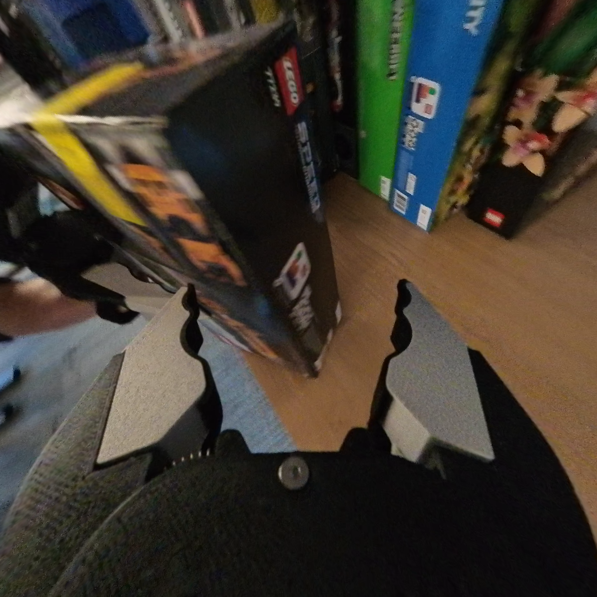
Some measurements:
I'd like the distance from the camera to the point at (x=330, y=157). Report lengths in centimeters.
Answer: 43.2 cm
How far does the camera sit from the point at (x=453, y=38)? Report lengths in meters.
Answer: 0.195 m
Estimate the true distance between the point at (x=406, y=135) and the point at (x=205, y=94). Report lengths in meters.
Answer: 0.287 m
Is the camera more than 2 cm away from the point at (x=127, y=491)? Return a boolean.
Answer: True
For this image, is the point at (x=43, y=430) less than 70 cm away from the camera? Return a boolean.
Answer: False
